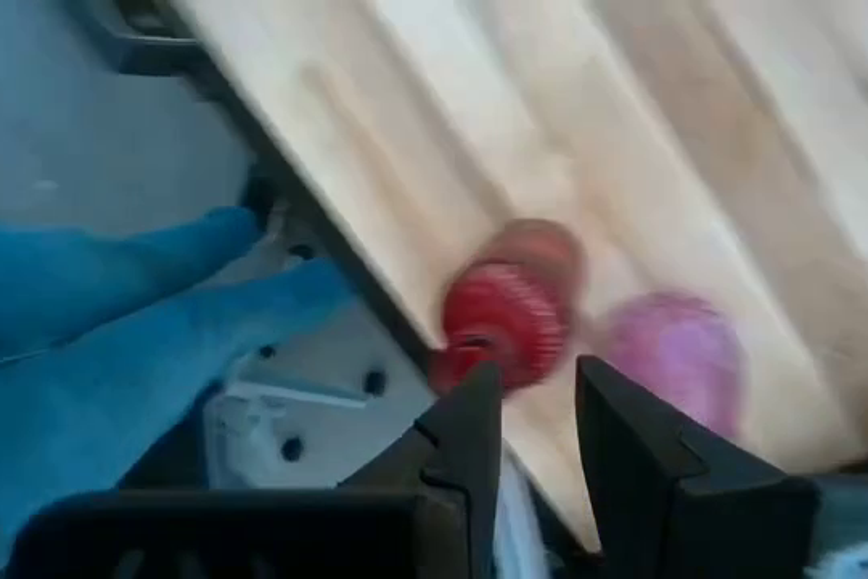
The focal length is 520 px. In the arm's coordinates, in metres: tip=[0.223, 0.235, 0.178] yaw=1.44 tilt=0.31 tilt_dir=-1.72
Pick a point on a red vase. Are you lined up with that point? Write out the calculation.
Red vase: pixel (503, 322)
Where the gripper would land: (619, 210)
Offset right in the picture: about -0.031 m
Offset up in the picture: about -0.023 m
Picture right, in the arm's axes = (cos(yaw), sin(yaw)) = (cos(1.44), sin(1.44)) = (0.130, 0.991)
Picture up, in the arm's axes = (-sin(yaw), cos(yaw)) = (-0.991, 0.130)
Move = offset right * picture right + offset up * picture up = -0.031 * (0.130, 0.991) + (-0.023) * (-0.991, 0.130) = (0.019, -0.034) m
Goal = tip + move = (0.223, 0.235) + (0.019, -0.034) = (0.242, 0.201) m
Length of the move = sqrt(0.019^2 + (-0.034)^2) = 0.039 m
Lined up (within 0.02 m)? 0.039 >= 0.02, so no
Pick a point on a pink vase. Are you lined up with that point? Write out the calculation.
Pink vase: pixel (671, 362)
Where the gripper would land: (619, 210)
Offset right in the picture: about 0.034 m
Offset up in the picture: about -0.078 m
Picture right, in the arm's axes = (cos(yaw), sin(yaw)) = (cos(1.44), sin(1.44)) = (0.130, 0.991)
Picture up, in the arm's axes = (-sin(yaw), cos(yaw)) = (-0.991, 0.130)
Move = offset right * picture right + offset up * picture up = 0.034 * (0.130, 0.991) + (-0.078) * (-0.991, 0.130) = (0.082, 0.024) m
Goal = tip + move = (0.223, 0.235) + (0.082, 0.024) = (0.305, 0.259) m
Length of the move = sqrt(0.082^2 + 0.024^2) = 0.085 m
Lined up (within 0.02 m)? 0.085 >= 0.02, so no
